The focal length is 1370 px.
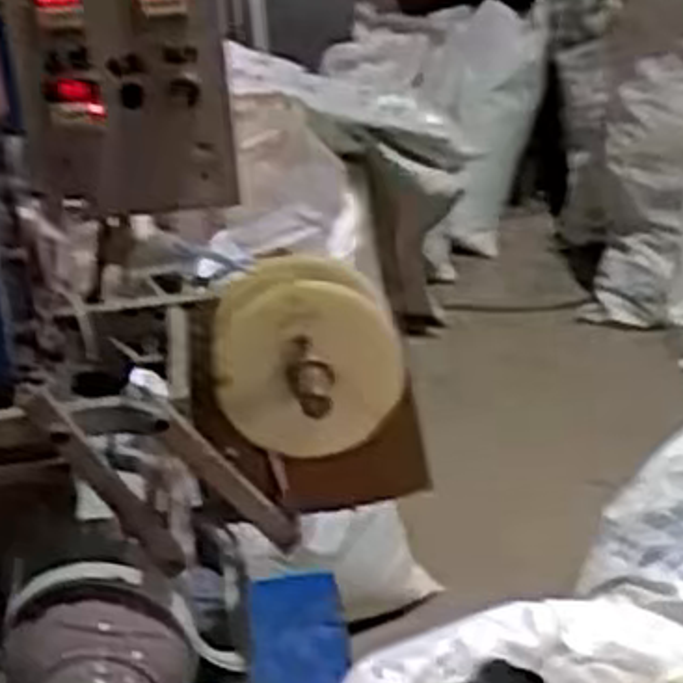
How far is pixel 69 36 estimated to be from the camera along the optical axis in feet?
3.99

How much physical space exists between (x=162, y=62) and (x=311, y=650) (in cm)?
67.0

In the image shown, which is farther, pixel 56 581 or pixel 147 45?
pixel 147 45

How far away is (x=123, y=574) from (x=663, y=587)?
458mm

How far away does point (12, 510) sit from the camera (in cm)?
106.1

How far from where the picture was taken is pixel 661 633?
1021mm

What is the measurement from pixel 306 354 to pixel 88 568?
0.845ft

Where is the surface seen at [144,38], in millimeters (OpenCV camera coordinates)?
(-175, -266, 1239)

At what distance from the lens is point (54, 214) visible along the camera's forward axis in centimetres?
107.1

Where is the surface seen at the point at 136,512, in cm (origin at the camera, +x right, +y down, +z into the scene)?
(-15.2, 12.7, 100.2)

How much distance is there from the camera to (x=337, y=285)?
996 millimetres

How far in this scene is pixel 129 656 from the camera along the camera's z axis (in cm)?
101.8

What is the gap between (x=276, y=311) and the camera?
3.251 ft

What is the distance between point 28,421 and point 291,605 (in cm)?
63.8

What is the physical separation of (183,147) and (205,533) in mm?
359

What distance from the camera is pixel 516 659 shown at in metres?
0.98

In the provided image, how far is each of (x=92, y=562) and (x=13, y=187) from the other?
0.976ft

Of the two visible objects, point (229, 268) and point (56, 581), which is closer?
point (56, 581)

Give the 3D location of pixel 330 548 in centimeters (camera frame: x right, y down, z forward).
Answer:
(-2.1, 38.8, 254.3)

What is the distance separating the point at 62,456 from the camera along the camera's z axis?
0.98m
